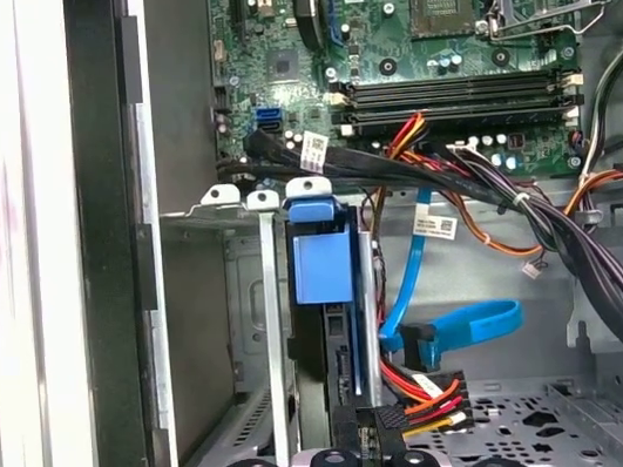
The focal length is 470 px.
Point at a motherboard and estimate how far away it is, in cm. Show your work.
Location: (332, 49)
Endpoints: (212, 69), (577, 69)
Apparent size = 577 - 212 = 365 px
True size: about 24.1 cm
Distance = focal length * true size / apparent size = 470 * 24.1 / 365 = 31.0 cm
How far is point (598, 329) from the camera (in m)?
0.27
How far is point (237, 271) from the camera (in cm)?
33.2
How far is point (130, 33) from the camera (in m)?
0.17
